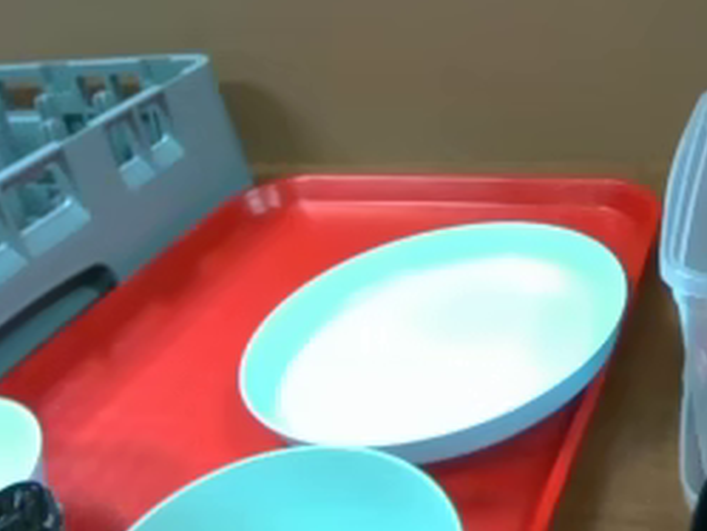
Question: Am I right that the spot at (472, 4) is closer to the camera than the spot at (296, 132), or not? (yes/no)
Answer: Yes

Question: Please report how much more distance separates the camera from the spot at (69, 100) than from the spot at (92, 345). [cm]
Answer: 20.5 centimeters

Question: What's the spatial distance between the spot at (296, 132) and the spot at (69, 100)? [cm]
Answer: 17.8 centimeters

Question: How much farther away does the spot at (296, 86) sit than the spot at (569, 66)? [cm]
Answer: 10.0 centimeters

Question: Find the depth of the spot at (458, 251). [cm]
Answer: 52.3 centimeters

Question: The spot at (296, 86) from the spot at (92, 345), distance? [cm]
Answer: 24.7 centimeters

